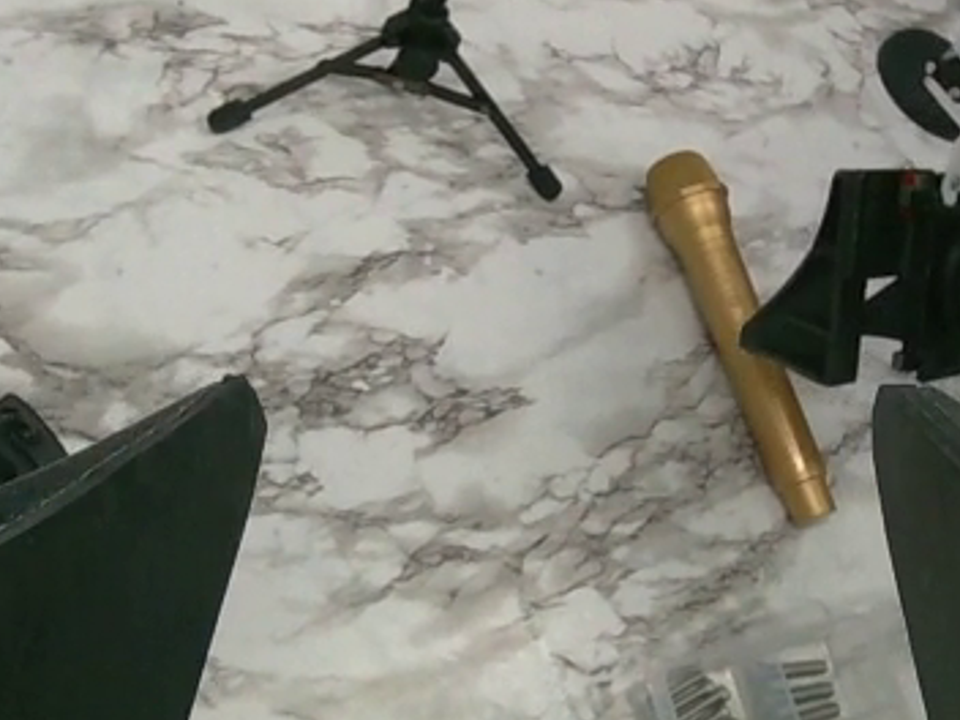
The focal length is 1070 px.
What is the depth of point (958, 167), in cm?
49.1
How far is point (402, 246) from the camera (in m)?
0.585
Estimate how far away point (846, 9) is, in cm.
90.0
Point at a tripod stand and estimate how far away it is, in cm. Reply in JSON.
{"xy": [421, 34], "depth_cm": 58.1}
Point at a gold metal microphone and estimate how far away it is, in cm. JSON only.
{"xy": [685, 197], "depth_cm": 64.3}
